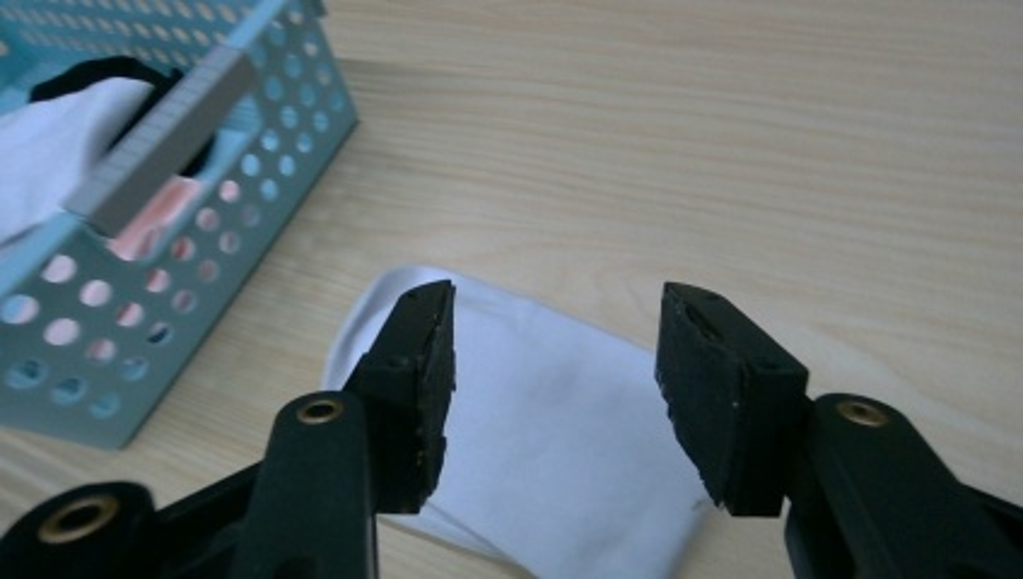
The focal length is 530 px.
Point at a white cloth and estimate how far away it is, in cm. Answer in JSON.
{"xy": [570, 495], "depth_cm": 16.9}
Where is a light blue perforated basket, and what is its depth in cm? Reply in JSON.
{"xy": [107, 319], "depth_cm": 17.8}
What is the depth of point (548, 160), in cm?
25.1
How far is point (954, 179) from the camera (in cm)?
21.5
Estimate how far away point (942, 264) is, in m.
0.196
